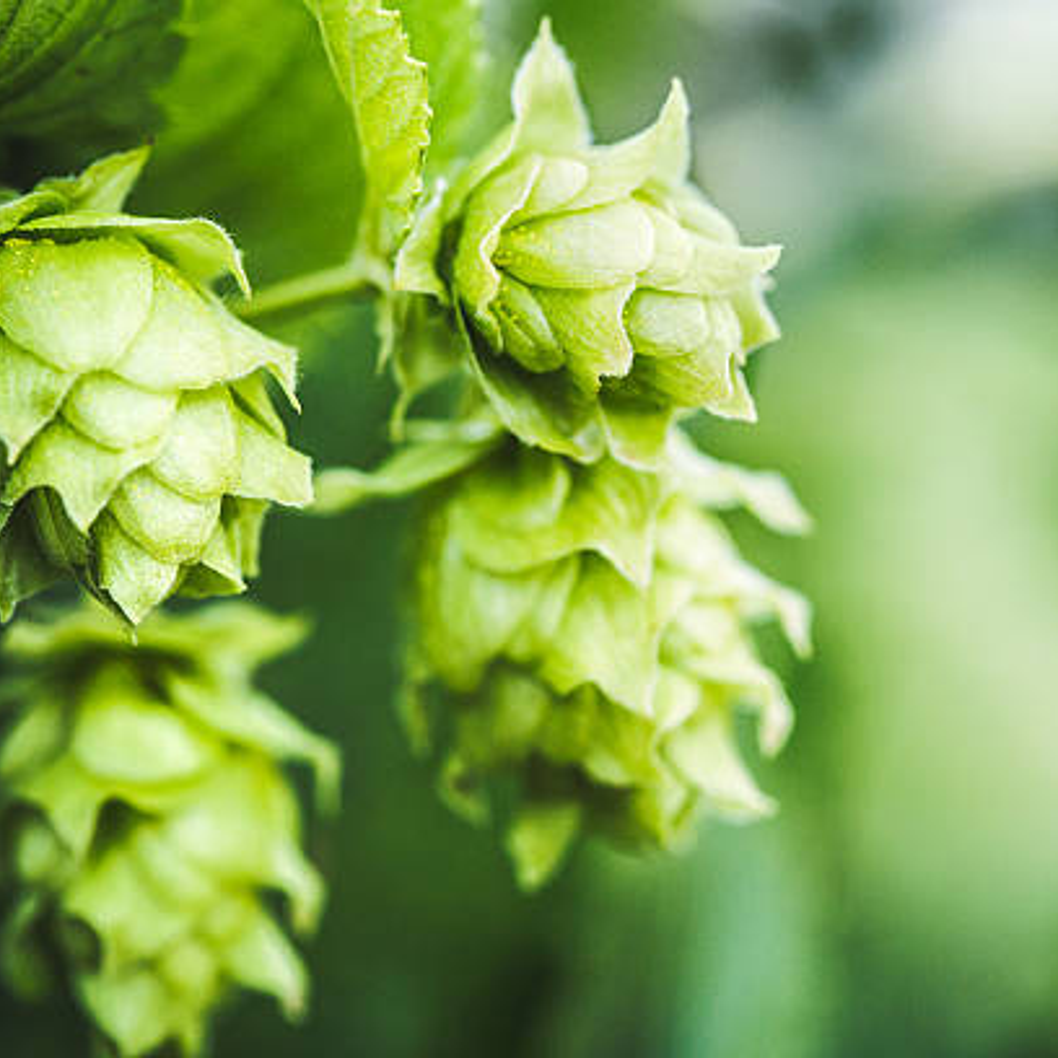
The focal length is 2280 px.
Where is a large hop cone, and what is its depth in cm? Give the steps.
Position in the image: (587, 636)
Edges: (457, 434), (737, 818)
Span in the image = √((737 - 457)² + (818 - 434)²) = 475 px
Real span ≈ 3.6 cm
Distance from the camera = focal length · real span / span in the image = 2280 · 3.6 / 475 = 17.3 cm
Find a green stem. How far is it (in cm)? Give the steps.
Position in the image: (307, 291)
Edges: (234, 312), (369, 276)
Span in the image = √((369 - 234)² + (312 - 276)²) = 140 px
Real span ≈ 1.1 cm
Distance from the camera = focal length · real span / span in the image = 2280 · 1.1 / 140 = 17.9 cm
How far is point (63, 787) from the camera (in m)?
0.178
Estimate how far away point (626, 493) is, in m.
0.171
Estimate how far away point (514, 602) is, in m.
0.171
